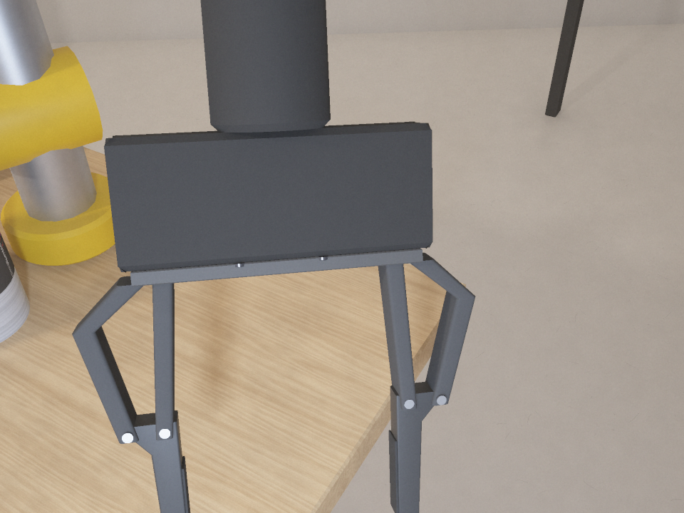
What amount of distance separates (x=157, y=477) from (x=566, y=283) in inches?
64.19

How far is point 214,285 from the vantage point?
0.581 metres

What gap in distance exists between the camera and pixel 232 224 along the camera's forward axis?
0.892 ft

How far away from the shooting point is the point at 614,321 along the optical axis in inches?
66.19

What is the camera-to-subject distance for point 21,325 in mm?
546

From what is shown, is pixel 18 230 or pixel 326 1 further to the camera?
pixel 326 1

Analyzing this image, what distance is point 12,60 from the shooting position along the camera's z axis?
51.1 cm

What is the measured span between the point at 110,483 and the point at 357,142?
294 millimetres

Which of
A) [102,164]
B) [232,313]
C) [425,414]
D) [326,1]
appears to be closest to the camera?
[425,414]

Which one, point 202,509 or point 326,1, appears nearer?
point 202,509

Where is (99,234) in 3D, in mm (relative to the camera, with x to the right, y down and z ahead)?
(-210, -19, 599)

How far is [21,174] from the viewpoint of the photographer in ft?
1.856

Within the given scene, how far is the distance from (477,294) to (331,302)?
1.248 m

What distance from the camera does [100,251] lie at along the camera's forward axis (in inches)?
23.92

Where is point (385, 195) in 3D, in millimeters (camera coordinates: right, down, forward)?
(18, -25, 281)

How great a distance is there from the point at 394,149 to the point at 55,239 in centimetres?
40.1

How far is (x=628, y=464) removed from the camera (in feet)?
4.523

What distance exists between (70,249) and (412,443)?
0.391 m

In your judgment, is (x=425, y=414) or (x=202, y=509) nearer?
(x=425, y=414)

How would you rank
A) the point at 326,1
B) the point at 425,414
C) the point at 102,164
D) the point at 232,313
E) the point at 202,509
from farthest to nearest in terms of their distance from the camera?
the point at 326,1 → the point at 102,164 → the point at 232,313 → the point at 202,509 → the point at 425,414

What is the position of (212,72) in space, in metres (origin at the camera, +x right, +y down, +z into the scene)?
(-0.049, -0.069, 0.260)

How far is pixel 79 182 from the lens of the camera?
588 mm

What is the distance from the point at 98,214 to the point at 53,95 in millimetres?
113
